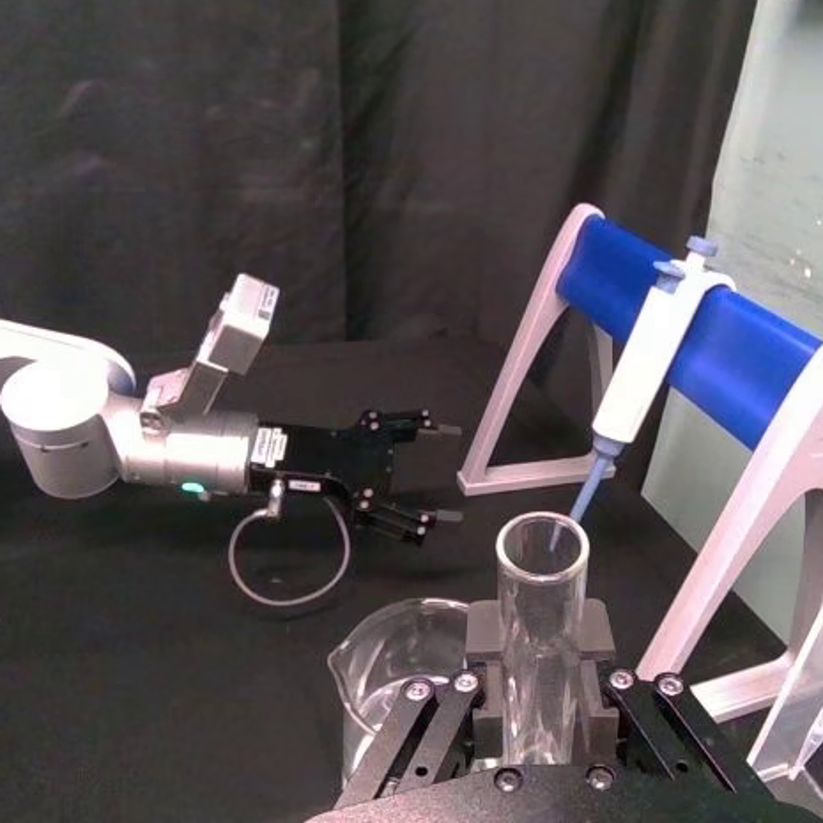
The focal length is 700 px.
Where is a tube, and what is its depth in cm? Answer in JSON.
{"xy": [542, 721], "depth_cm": 14.4}
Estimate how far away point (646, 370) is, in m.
0.437
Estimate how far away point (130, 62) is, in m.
0.683
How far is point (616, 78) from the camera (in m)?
0.848
